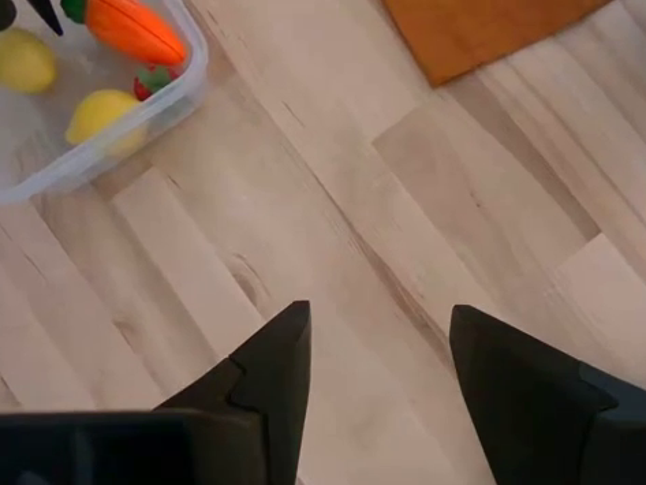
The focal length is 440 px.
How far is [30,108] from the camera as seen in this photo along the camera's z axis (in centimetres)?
34.7

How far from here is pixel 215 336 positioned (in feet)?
1.069

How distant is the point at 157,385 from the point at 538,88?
1.164ft

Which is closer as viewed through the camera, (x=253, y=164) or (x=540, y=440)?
(x=540, y=440)

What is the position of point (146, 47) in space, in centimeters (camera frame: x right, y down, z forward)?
(-12.2, -13.6, 31.1)

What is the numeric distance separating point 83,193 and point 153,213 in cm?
5.7

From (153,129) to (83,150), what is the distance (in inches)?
2.41

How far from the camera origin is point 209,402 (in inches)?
2.39

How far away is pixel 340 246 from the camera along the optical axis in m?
0.324

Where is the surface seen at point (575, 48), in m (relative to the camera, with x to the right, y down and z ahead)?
(0.186, -0.143, 0.321)

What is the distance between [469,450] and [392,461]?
5.4cm

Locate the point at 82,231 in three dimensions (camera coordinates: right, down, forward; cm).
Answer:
(-18.1, -0.8, 33.8)

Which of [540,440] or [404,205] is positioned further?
[404,205]

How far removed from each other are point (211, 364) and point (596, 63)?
35.8cm

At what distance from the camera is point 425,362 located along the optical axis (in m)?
0.313

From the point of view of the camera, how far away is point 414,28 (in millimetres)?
327

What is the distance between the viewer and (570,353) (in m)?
0.307

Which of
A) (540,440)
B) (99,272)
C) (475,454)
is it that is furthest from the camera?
(99,272)

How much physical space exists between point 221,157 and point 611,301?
0.300 metres

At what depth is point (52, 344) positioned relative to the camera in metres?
0.334

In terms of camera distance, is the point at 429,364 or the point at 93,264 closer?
the point at 429,364

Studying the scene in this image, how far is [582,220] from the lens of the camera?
12.29 inches

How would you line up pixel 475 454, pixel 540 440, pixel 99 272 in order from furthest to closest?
pixel 99 272
pixel 475 454
pixel 540 440
